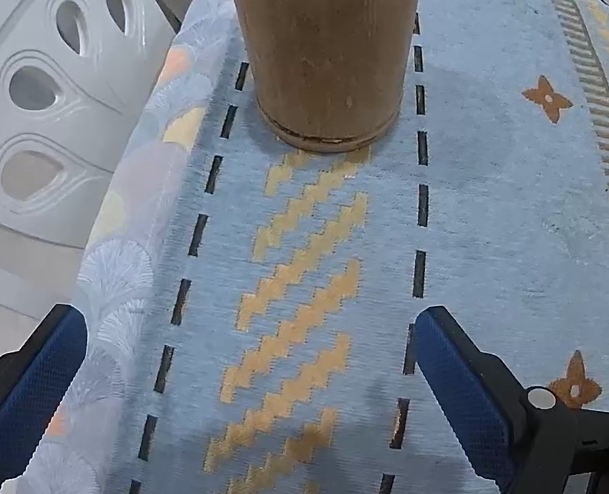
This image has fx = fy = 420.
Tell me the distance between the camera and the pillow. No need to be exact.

There isn't a pillow in this view.

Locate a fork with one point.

I can't spot any fork.

